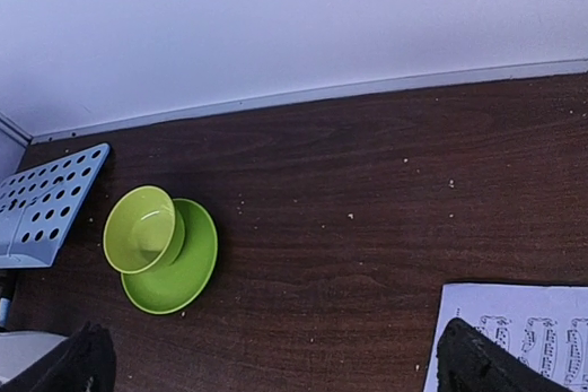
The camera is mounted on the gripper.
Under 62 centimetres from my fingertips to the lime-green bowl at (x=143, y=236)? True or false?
true
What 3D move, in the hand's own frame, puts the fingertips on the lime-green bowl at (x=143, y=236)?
left 16.7 centimetres, down 21.6 centimetres, forward 32.6 centimetres
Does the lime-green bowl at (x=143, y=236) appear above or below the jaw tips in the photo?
above
